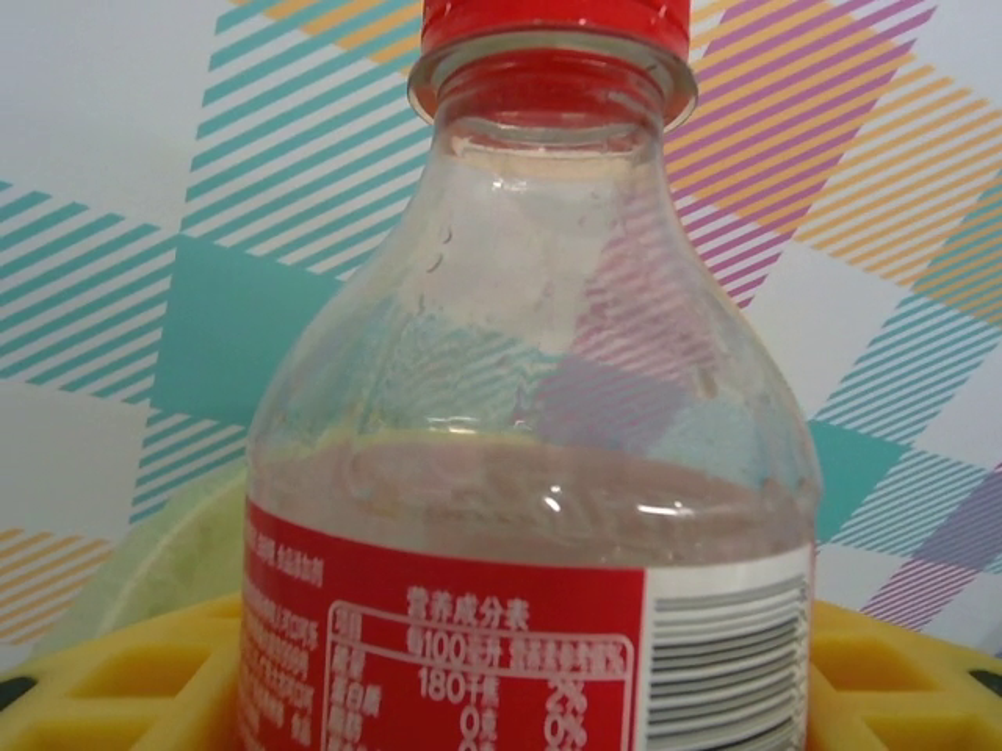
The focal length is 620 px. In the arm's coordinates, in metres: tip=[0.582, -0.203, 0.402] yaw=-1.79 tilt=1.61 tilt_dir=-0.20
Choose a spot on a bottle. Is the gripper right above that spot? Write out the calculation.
Bottle: pixel (534, 488)
Where the gripper would land: (497, 609)
Gap right in the image ~ -0.013 m (measured parallel to the ground, though from here the point appears right of the landing spot)
Gap up in the image ~ -0.028 m (measured parallel to the ground, though from here the point appears above the landing spot)
Image right, in the arm's axes = (cos(yaw), sin(yaw)) = (cos(-1.79), sin(-1.79)) = (-0.217, -0.976)
Image up, in the arm's axes = (-sin(yaw), cos(yaw)) = (0.976, -0.217)
Move = gap right * image right + gap up * image up = -0.013 * (-0.217, -0.976) + (-0.028) * (0.976, -0.217) = (-0.025, 0.019) m
Target = tip + move = (0.582, -0.203) + (-0.025, 0.019) = (0.557, -0.184) m
Distance to move = sqrt((-0.025)**2 + 0.019**2) = 0.031 m
Lined up (within 0.02 m)? 0.031 >= 0.02, so no
